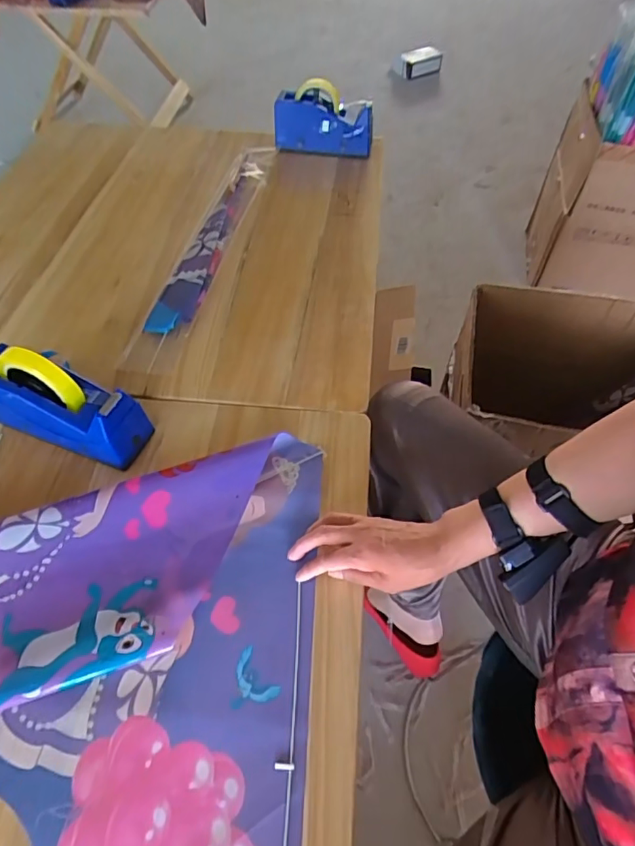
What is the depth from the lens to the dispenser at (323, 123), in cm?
103.4
